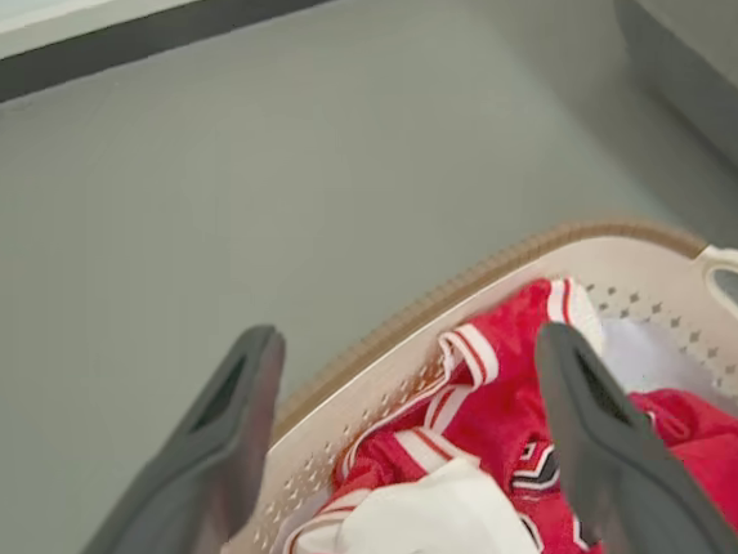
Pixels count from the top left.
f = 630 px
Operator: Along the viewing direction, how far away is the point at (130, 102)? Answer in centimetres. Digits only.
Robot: 57.0
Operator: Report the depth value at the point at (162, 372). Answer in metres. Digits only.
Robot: 0.435
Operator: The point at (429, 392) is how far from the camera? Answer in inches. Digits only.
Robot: 12.4
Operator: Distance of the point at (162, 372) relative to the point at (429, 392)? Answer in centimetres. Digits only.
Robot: 21.0
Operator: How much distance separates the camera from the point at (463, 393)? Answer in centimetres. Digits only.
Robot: 32.1
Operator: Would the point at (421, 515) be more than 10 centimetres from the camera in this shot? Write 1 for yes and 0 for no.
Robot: 1
